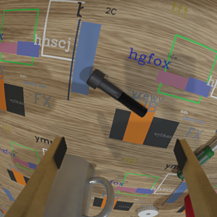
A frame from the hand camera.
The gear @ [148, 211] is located 0.267 m from the end effector's fingertips.
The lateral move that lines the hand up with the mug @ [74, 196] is 0.055 m to the left.
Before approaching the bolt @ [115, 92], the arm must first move 0.005 m to the left and 0.010 m up.
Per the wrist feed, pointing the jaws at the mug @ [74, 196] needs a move down.
